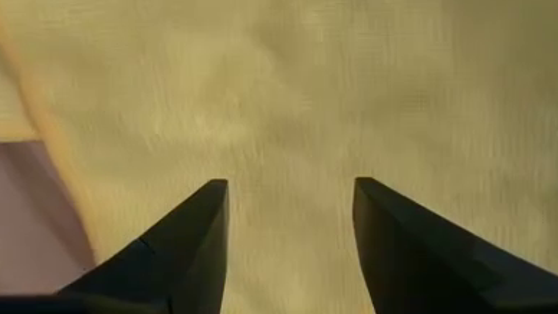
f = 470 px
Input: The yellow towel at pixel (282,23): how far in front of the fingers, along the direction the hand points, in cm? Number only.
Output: 4.9
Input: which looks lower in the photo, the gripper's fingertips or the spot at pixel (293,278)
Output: the spot at pixel (293,278)
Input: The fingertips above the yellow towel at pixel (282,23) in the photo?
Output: no
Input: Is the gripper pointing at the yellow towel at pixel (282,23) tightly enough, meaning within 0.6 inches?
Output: no
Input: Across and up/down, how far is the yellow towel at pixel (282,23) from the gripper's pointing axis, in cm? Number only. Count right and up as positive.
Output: 0.1, 3.2
